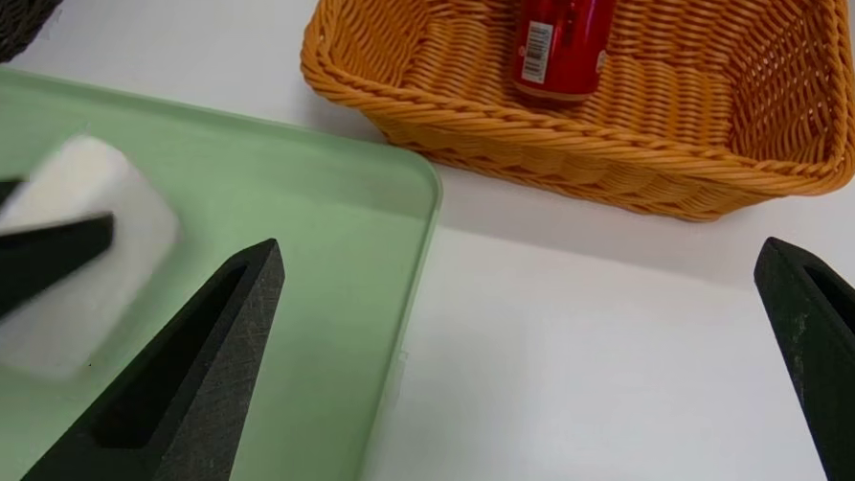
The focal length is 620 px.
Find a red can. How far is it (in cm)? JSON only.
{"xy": [565, 24], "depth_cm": 36.9}
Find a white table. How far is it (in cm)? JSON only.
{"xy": [612, 397], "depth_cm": 33.8}
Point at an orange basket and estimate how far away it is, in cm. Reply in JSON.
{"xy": [707, 127], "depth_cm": 42.0}
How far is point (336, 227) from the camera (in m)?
0.378
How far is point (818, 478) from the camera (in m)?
0.323
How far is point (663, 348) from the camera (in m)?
0.354
